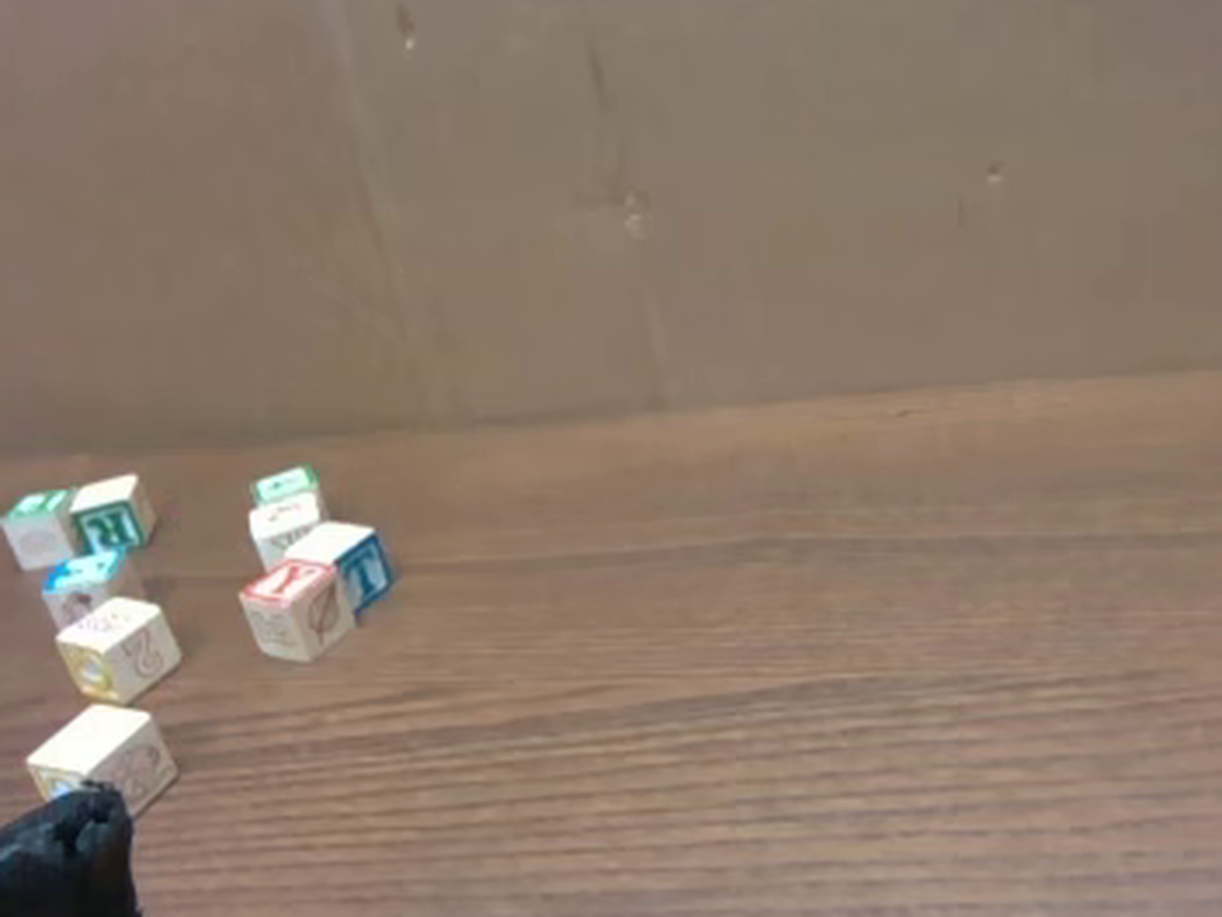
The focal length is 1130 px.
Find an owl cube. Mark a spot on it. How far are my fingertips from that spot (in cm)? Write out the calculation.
Where the fingertips would meet: at (723, 858), depth ≈ 9.5 cm
Owl cube: at (116, 644), depth ≈ 45.4 cm
Forward = object depth - fingertip depth = 45.4 - 9.5 = 35.9 cm
Right of the fingertips ≈ -24.7 cm
Down from the fingertips ≈ 4.6 cm
Distance = √(forward² + right² + down²) = √(35.9² + (-24.7)² + 4.6²) = 43.8 cm
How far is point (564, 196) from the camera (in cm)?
61.1
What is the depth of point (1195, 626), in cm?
39.9
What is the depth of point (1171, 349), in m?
0.595
